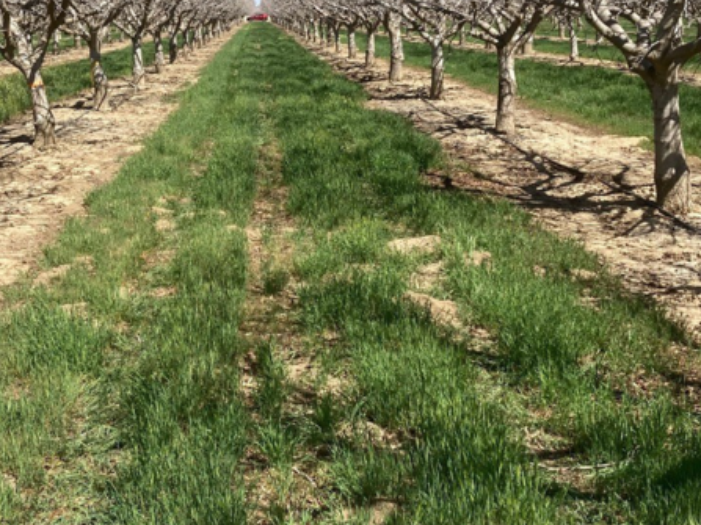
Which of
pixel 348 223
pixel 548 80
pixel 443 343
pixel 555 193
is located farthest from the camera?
pixel 548 80

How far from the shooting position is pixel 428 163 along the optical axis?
9.39 metres

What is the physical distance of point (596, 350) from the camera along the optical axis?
4.11 metres

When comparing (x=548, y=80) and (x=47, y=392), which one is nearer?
(x=47, y=392)

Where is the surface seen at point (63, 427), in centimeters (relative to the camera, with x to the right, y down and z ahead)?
(-146, 83, 339)

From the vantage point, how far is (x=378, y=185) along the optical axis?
8.07 meters

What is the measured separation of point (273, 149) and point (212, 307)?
6.44m

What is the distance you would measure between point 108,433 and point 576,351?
261 centimetres

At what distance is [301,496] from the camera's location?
2.98 m

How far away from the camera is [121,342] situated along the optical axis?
438 cm

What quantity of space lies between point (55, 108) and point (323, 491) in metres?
15.6

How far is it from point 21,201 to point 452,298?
5839mm

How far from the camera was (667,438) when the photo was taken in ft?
10.4

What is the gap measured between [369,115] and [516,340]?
9.83m

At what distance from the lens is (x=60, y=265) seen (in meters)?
5.83

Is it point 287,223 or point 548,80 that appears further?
point 548,80

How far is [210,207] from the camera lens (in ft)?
24.2

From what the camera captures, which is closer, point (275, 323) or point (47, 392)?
point (47, 392)

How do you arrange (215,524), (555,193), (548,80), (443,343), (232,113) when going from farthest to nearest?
(548,80) > (232,113) > (555,193) > (443,343) > (215,524)

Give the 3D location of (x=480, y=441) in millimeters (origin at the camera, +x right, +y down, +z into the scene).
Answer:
(565, 778, 3089)

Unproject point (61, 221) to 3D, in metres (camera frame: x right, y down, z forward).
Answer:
(-3.24, -0.46, 7.30)

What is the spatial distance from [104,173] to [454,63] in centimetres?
1951

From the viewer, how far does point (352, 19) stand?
81.6ft
